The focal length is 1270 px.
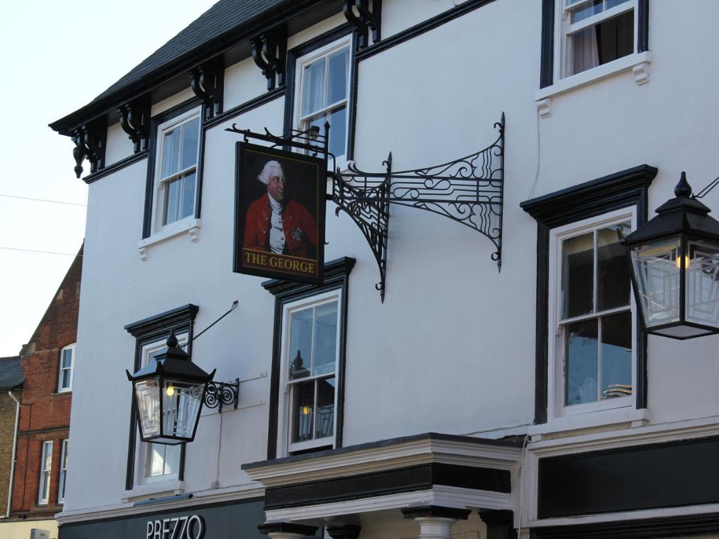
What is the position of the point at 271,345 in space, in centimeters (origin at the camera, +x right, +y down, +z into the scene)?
(-104, 90, 1504)

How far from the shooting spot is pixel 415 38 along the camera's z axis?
1419 centimetres

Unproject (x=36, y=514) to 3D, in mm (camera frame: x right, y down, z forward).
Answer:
(-9204, 6971, 36155)

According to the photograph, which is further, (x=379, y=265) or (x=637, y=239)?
(x=379, y=265)

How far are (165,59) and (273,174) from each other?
6196mm

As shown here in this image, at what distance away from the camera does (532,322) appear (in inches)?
465

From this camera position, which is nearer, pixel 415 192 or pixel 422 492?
pixel 422 492

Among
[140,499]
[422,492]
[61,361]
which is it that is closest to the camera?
[422,492]

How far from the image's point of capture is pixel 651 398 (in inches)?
415

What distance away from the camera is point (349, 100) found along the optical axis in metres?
14.9

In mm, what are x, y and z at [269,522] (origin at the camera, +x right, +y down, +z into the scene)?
(-898, 2535, 12723)

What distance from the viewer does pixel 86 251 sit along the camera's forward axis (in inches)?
759

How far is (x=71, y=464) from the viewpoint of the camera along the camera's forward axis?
18209mm

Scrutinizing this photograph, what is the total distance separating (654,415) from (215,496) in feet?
21.4

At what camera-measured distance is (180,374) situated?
14.8 m

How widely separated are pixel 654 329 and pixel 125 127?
10.9 meters

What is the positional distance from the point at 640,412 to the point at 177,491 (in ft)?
24.0

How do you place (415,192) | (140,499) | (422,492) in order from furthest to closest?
(140,499) → (415,192) → (422,492)

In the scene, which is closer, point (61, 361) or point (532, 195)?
point (532, 195)

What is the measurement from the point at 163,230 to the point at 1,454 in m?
24.5

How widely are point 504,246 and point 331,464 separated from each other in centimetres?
269

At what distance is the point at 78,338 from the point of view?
62.1 feet

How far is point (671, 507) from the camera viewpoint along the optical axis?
10.1 meters
